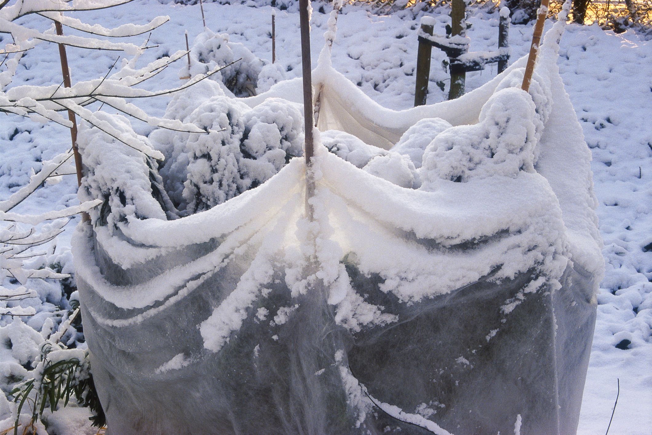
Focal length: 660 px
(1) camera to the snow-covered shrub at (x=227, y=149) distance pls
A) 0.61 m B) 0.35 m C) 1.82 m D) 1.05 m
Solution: C) 1.82 m
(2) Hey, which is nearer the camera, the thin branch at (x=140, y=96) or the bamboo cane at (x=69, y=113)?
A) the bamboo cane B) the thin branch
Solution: B) the thin branch
